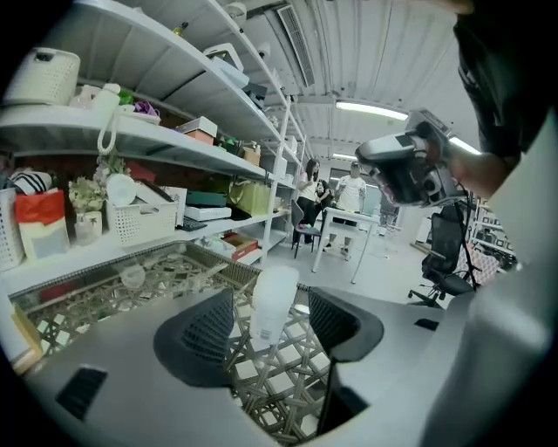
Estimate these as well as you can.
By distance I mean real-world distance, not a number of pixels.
Point 353,285 and point 195,253 sit about 1.60 m from each other.
The estimated depth of point 353,285 from the camera is 1.29 m.
From the viewpoint of this photo, point 303,125 is 2.93 m away.
The estimated depth of point 350,153 from the camera is 3.65 m.
Checking point 195,253 against point 384,281, the one with less depth is point 195,253.
The camera depth at point 196,172 is 1.10 m.
